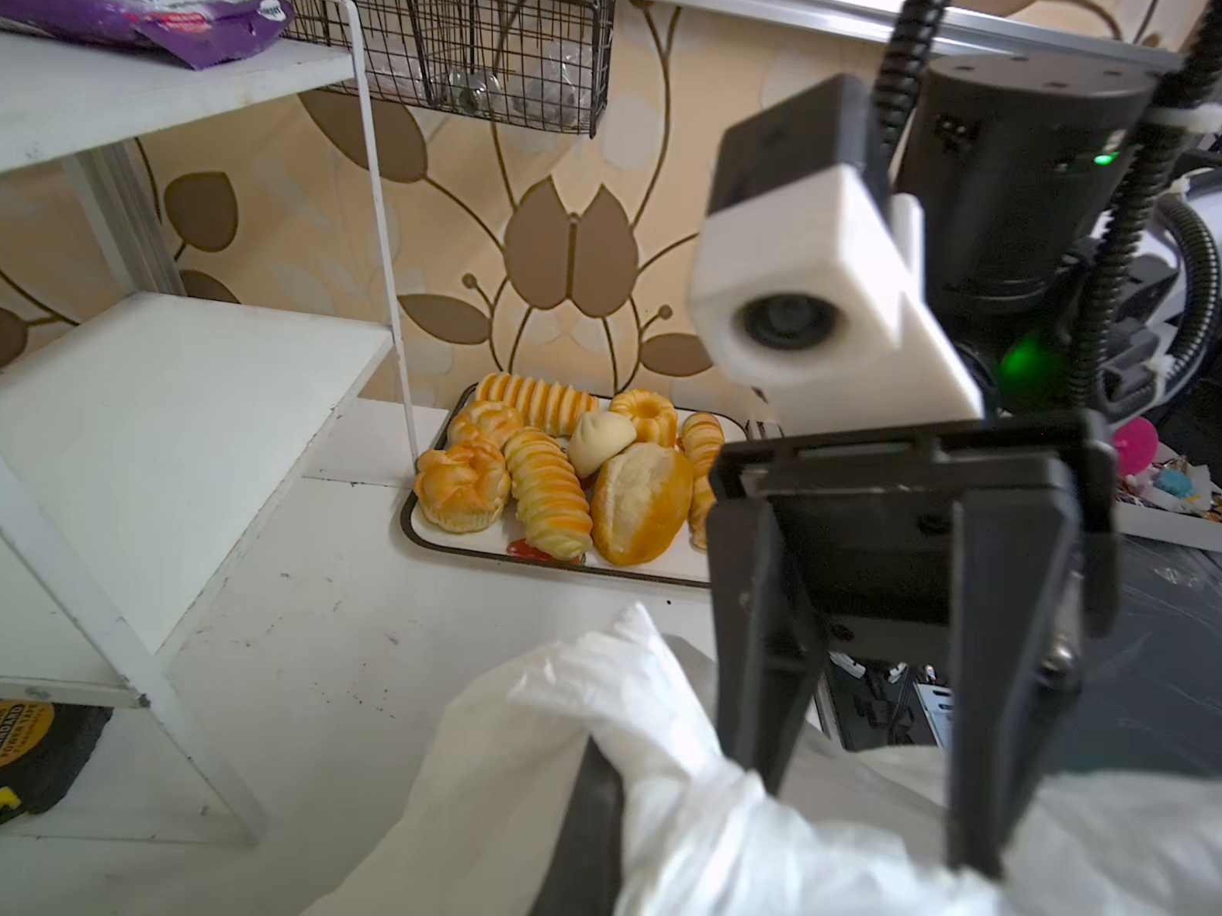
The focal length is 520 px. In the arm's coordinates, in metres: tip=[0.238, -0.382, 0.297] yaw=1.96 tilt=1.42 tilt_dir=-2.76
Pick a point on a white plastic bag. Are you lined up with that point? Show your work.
White plastic bag: at (690, 852)
Where the gripper would land if lowered vertically: below the picture
Offset right in the picture ≈ 0.006 m
Offset up in the picture ≈ -0.022 m (measured in the arm's xy plane; from this camera angle, the point appears above the landing spot)
Picture right, in the arm's axes = (cos(yaw), sin(yaw)) = (cos(1.96), sin(1.96)) = (-0.379, 0.925)
Picture up, in the arm's axes = (-sin(yaw), cos(yaw)) = (-0.925, -0.379)
Move = offset right · picture right + offset up · picture up = 0.006 · (-0.379, 0.925) + (-0.022) · (-0.925, -0.379) = (0.018, 0.014) m
Goal = tip + move = (0.238, -0.382) + (0.018, 0.014) = (0.256, -0.368) m
Distance to move = √(0.018² + 0.014²) = 0.023 m
Lined up (within 0.02 m)? 0.023 ≥ 0.02, so no
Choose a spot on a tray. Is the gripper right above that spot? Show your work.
Tray: at (680, 568)
Where the gripper would land if lowered vertically: below the picture
Offset right in the picture ≈ 0.078 m
Offset up in the picture ≈ 0.286 m
Picture right, in the arm's axes = (cos(yaw), sin(yaw)) = (cos(1.96), sin(1.96)) = (-0.379, 0.925)
Picture up, in the arm's axes = (-sin(yaw), cos(yaw)) = (-0.925, -0.379)
Move = offset right · picture right + offset up · picture up = 0.078 · (-0.379, 0.925) + 0.286 · (-0.925, -0.379) = (-0.294, -0.036) m
Goal = tip + move = (0.238, -0.382) + (-0.294, -0.036) = (-0.056, -0.418) m
Distance to move = √((-0.294)² + (-0.036)²) = 0.296 m
Lined up (within 0.02 m)? 0.296 ≥ 0.02, so no
